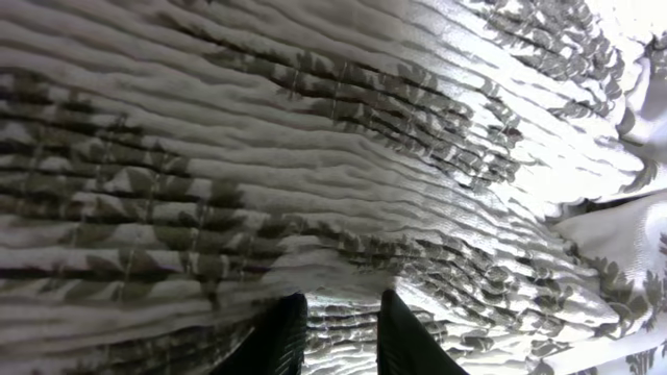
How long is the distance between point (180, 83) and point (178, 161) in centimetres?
1.5

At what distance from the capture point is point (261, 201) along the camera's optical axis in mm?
77

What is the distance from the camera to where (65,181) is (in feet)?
0.199

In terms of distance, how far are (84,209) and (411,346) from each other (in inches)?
2.61

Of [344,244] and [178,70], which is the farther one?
[344,244]

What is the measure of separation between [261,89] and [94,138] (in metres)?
0.033

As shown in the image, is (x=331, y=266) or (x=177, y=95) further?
(x=331, y=266)

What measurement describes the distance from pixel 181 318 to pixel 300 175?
4.1 centimetres

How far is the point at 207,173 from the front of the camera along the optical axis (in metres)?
0.071

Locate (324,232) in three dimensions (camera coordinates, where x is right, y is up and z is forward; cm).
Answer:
(-0.3, -1.1, 8.5)

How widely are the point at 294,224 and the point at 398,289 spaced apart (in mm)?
39

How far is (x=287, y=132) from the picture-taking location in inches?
3.08

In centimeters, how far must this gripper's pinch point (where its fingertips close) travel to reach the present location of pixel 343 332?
0.7

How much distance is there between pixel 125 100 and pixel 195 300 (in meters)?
0.043

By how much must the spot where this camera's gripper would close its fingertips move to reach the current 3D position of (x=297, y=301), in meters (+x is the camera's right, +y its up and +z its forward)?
(-0.009, 0.005, -0.010)

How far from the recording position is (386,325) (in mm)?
80

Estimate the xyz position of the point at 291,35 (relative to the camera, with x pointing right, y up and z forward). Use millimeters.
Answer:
(-9, 32, 72)

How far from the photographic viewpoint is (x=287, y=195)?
0.262 feet

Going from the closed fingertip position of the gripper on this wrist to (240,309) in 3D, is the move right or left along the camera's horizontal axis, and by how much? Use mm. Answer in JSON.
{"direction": "left", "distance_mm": 21}

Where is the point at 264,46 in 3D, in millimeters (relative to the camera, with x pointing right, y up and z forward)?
(-15, 30, 71)

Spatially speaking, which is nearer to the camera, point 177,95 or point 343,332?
point 177,95

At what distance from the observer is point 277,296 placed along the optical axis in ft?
0.271

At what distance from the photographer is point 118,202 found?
0.213 feet

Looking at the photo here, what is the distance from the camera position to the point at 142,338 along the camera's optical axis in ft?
0.232
